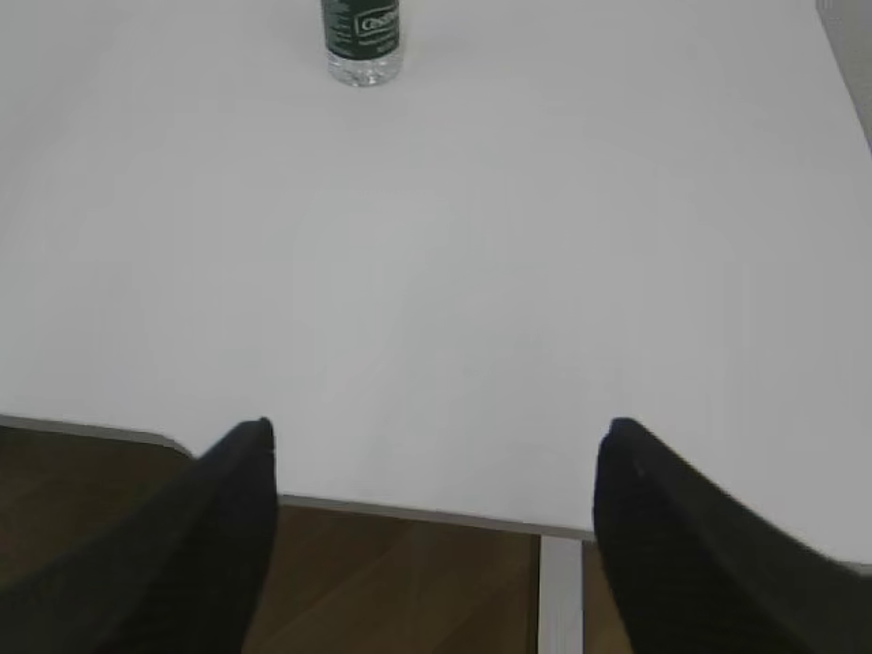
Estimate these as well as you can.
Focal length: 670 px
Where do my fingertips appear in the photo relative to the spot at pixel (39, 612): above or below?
Above.

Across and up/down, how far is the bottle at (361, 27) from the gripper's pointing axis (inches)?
Left by 1.7 in, up by 2.1 in.

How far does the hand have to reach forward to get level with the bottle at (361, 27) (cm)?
43.6 cm.

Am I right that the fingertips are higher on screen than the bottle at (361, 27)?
No.

